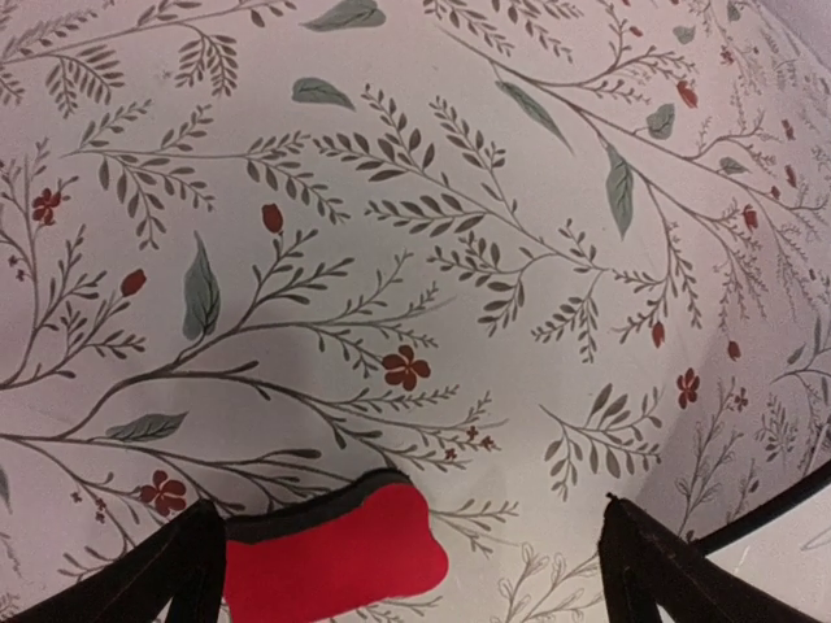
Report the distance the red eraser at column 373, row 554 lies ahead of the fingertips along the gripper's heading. approximately 0.9 cm
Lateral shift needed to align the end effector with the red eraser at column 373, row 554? left 1.1 cm
